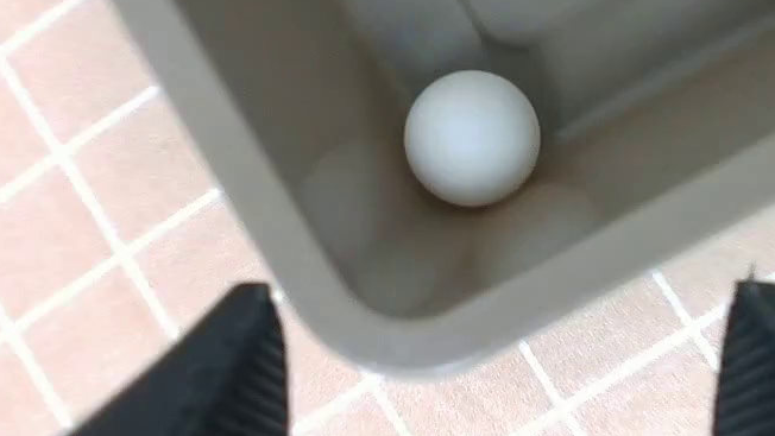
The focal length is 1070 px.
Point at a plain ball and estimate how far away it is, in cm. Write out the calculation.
Location: (474, 124)
Opposite edges: (424, 90), (520, 186)
Size in the image = √((520 - 424)² + (186 - 90)²) = 136 px
Actual size ≈ 3.9 cm
Distance = focal length · actual size / size in the image = 1070 · 3.9 / 136 = 30.7 cm
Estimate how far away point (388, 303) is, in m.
0.254
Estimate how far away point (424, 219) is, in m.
0.299
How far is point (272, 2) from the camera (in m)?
0.294
